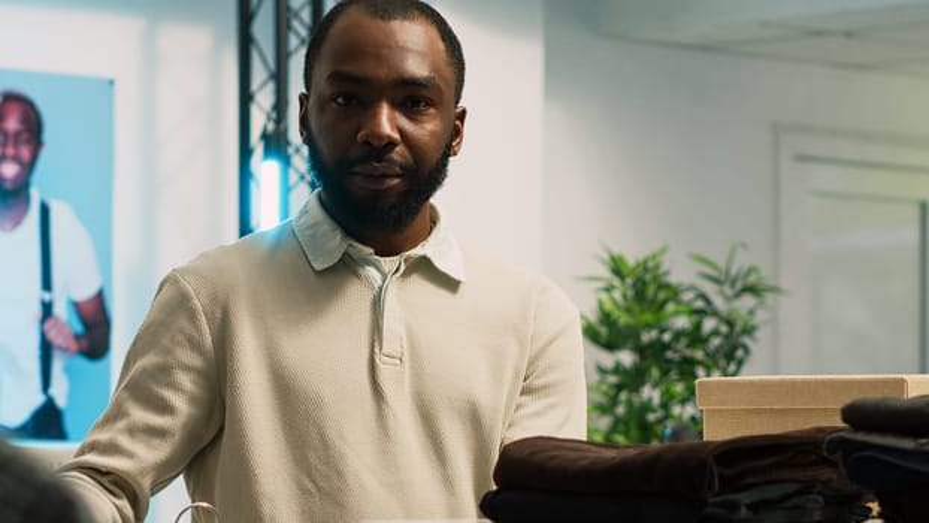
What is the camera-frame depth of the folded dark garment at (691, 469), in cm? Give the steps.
Opposite edges: (493, 473), (832, 460)
Actual size across the line of sight ≈ 25.2 cm
Size in pixels = √((832 - 493)² + (473 - 460)²) = 339 px
Focal length ≈ 2860 px
Distance = focal length × actual size / size in pixels = 2860 × 25.2 / 339 = 212.6 cm
